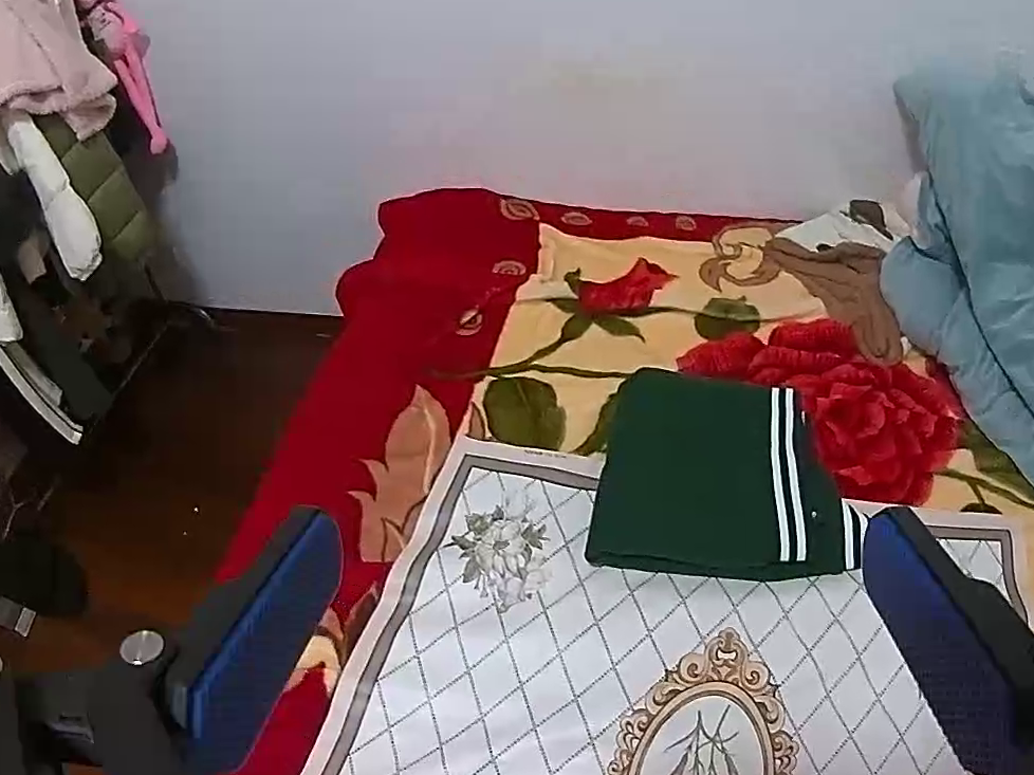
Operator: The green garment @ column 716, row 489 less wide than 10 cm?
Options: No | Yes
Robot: No
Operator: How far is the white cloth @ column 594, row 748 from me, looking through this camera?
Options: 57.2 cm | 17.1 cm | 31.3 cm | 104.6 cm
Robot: 57.2 cm
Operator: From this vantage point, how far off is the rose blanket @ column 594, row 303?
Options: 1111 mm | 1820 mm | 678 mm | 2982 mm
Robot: 1111 mm
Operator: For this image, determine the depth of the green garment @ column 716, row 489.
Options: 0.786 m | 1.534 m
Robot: 0.786 m
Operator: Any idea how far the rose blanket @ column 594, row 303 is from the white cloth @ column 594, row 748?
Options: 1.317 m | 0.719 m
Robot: 0.719 m
